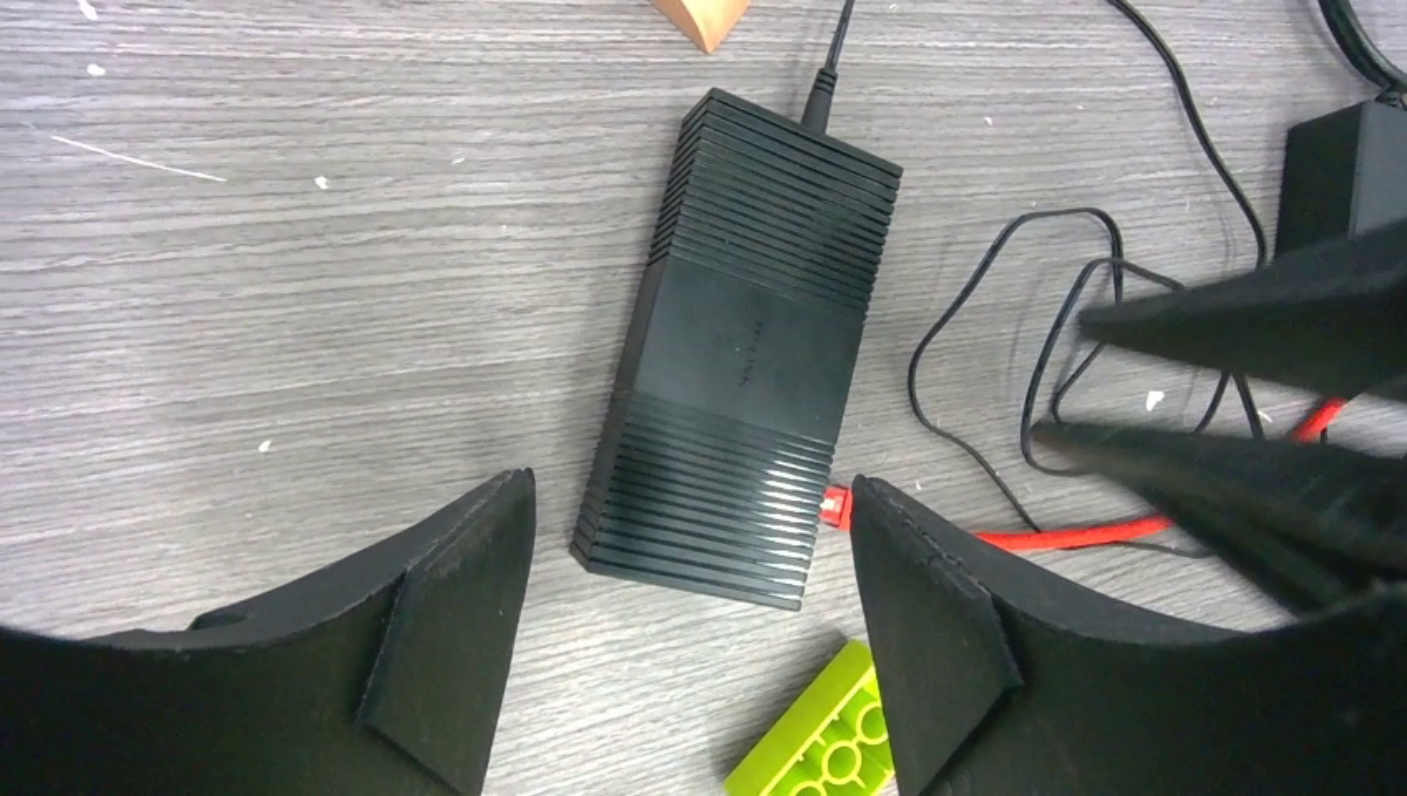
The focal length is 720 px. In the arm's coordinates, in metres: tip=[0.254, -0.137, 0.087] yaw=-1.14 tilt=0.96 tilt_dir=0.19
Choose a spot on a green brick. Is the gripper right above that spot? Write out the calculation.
Green brick: at (823, 755)
Going straight down, the gripper lands at: (635, 477)
Gap right in the picture ~ 0.061 m
Gap up in the picture ~ -0.086 m
Picture right, in the arm's axes = (cos(yaw), sin(yaw)) = (cos(-1.14), sin(-1.14)) = (0.418, -0.909)
Picture up, in the arm's axes = (-sin(yaw), cos(yaw)) = (0.909, 0.418)
Move = gap right * picture right + gap up * picture up = 0.061 * (0.418, -0.909) + (-0.086) * (0.909, 0.418) = (-0.053, -0.091) m
Goal = tip + move = (0.254, -0.137) + (-0.053, -0.091) = (0.201, -0.228) m
Length of the move = sqrt((-0.053)**2 + (-0.091)**2) = 0.105 m
Lined up (within 0.02 m)? 0.105 >= 0.02, so no
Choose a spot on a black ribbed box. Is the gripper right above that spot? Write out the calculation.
Black ribbed box: at (710, 468)
Going straight down, the gripper lands at: (635, 477)
Gap right in the picture ~ 0.021 m
Gap up in the picture ~ 0.002 m
Picture right, in the arm's axes = (cos(yaw), sin(yaw)) = (cos(-1.14), sin(-1.14)) = (0.418, -0.909)
Picture up, in the arm's axes = (-sin(yaw), cos(yaw)) = (0.909, 0.418)
Move = gap right * picture right + gap up * picture up = 0.021 * (0.418, -0.909) + 0.002 * (0.909, 0.418) = (0.011, -0.018) m
Goal = tip + move = (0.254, -0.137) + (0.011, -0.018) = (0.265, -0.155) m
Length of the move = sqrt(0.011**2 + (-0.018)**2) = 0.021 m
Lined up (within 0.02 m)? 0.021 >= 0.02, so no
